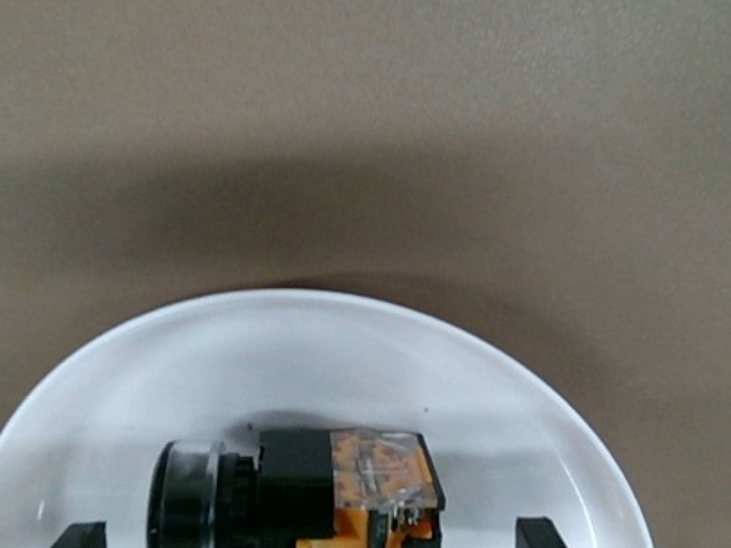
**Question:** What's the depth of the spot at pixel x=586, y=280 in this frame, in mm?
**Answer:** Roughly 174 millimeters from the viewpoint.

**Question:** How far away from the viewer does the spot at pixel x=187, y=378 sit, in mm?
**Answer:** 182 millimeters, roughly.

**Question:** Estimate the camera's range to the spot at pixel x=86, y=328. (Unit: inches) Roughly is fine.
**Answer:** I'd say 7 inches.

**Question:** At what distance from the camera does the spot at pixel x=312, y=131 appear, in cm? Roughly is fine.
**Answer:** About 17 centimeters.

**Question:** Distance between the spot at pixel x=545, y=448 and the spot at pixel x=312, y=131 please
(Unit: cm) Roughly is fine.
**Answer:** Somewhere around 10 centimeters.

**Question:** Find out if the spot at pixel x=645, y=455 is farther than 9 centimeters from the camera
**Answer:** Yep.

